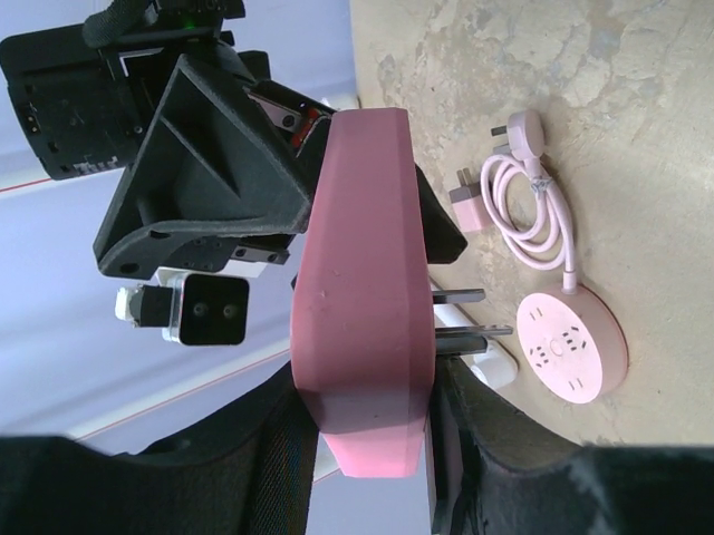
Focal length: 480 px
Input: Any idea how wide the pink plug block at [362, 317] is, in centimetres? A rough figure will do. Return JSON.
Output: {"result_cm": 3}
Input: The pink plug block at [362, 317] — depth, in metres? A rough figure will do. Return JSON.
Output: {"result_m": 0.10}
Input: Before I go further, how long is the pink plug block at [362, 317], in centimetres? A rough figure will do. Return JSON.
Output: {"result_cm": 12}
